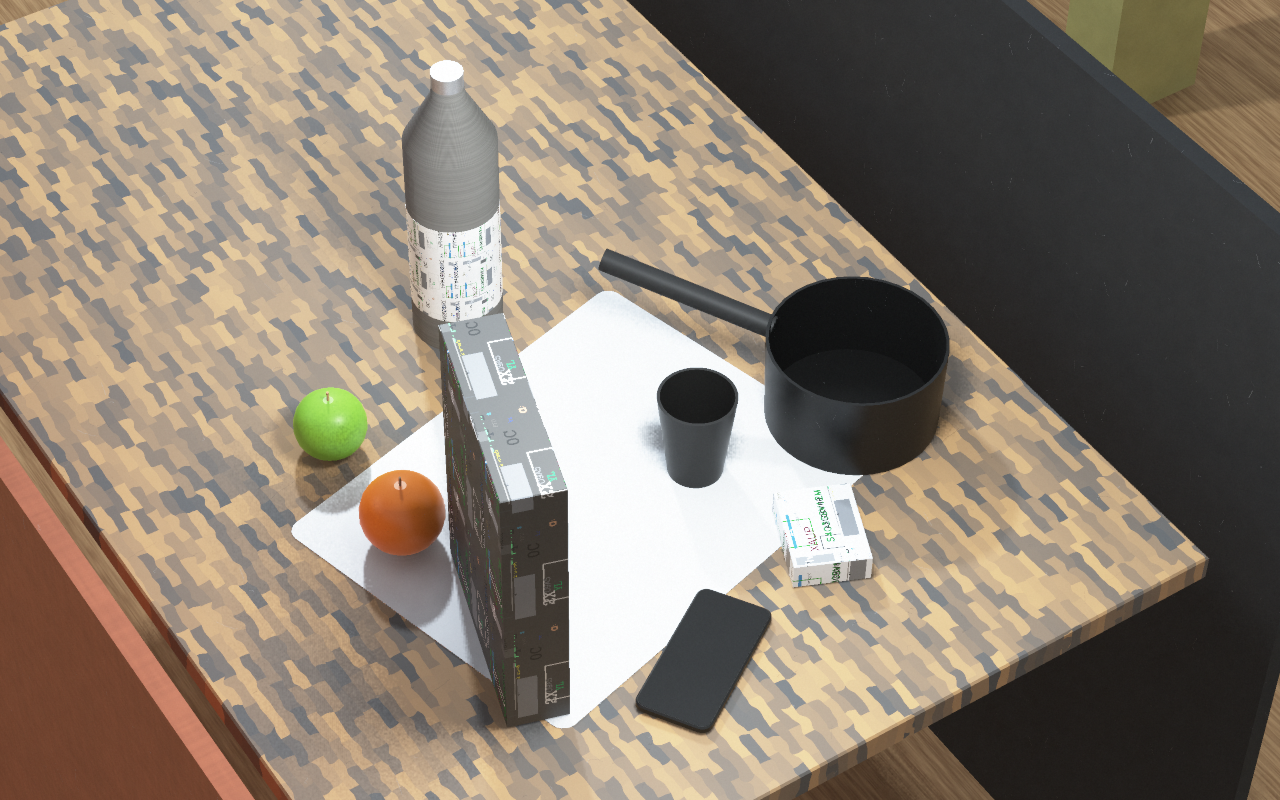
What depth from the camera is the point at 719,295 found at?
2776mm

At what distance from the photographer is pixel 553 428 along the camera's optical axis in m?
2.799

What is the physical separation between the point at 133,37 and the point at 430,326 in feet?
1.900

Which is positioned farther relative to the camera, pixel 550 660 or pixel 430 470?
pixel 430 470

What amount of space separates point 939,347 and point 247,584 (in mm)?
675

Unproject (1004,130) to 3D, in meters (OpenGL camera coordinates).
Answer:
(0.355, 0.263, -2.911)

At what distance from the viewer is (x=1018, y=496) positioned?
2.746 m

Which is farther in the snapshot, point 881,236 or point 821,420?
point 881,236

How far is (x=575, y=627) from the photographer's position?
263.0 cm

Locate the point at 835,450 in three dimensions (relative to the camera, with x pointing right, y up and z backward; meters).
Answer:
(0.179, -0.046, -2.740)

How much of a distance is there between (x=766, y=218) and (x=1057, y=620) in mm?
578

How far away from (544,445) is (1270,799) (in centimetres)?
145.6

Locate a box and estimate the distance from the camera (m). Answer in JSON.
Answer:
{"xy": [506, 518], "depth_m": 2.362}

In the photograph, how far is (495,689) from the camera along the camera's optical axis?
2.576 metres

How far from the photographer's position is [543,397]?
2.827 metres

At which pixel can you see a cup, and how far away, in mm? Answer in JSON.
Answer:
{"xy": [696, 424], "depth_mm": 2674}

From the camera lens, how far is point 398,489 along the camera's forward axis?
2.646 meters

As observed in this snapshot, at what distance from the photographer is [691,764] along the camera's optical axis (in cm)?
252.8

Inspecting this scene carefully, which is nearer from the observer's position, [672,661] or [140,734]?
[140,734]
